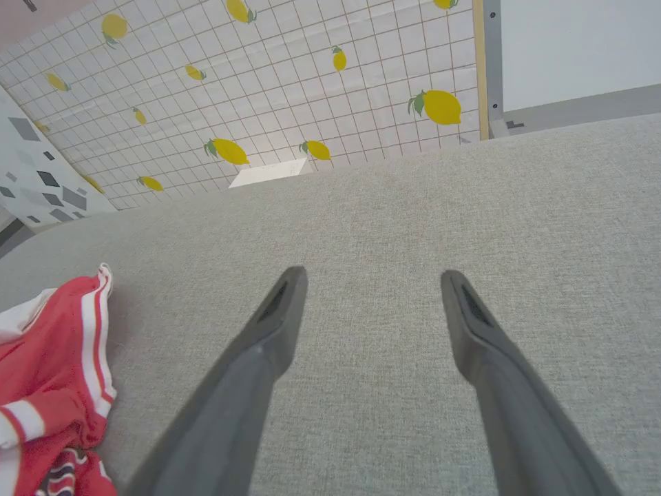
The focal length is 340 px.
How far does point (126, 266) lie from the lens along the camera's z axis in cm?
36.7

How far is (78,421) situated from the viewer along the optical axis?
20.5 cm

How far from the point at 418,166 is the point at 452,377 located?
8.91 inches

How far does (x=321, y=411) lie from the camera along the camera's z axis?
18.4 centimetres

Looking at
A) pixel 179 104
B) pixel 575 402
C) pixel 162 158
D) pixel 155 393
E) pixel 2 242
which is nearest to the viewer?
pixel 575 402

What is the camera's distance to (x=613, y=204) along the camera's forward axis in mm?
213

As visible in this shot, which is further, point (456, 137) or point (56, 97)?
point (56, 97)

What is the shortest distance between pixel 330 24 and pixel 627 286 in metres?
0.738

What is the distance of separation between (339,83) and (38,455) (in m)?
0.792

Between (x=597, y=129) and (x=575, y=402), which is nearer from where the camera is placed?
(x=575, y=402)

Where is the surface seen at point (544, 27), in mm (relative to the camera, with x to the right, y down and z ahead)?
(509, -526, 745)

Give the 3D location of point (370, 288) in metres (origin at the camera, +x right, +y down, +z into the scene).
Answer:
(0.028, 0.028, 0.230)

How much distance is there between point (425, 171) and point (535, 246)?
0.471 ft

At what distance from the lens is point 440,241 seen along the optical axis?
0.790 feet

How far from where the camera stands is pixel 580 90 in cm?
81.7

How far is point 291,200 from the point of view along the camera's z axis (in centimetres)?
35.9

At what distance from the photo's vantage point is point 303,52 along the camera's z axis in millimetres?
753

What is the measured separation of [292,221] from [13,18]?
1041mm

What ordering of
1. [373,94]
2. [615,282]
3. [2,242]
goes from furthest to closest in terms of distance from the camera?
[2,242]
[373,94]
[615,282]

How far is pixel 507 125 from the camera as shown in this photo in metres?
0.919

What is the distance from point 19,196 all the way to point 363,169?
1540 mm

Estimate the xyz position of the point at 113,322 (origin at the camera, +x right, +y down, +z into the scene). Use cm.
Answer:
(-18.1, 6.2, 30.0)

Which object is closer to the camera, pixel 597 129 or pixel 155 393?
pixel 155 393
